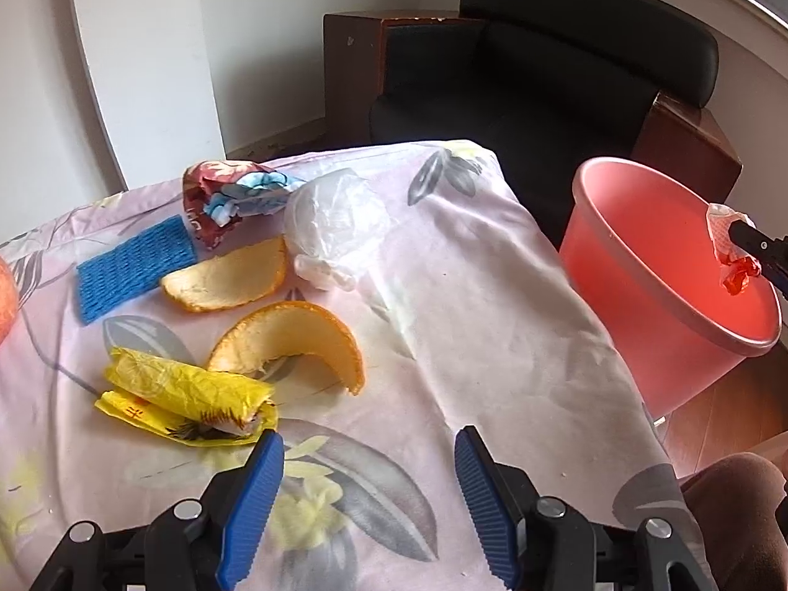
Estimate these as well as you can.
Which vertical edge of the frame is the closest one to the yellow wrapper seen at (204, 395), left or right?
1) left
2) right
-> 1
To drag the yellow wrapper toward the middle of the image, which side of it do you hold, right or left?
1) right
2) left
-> 1
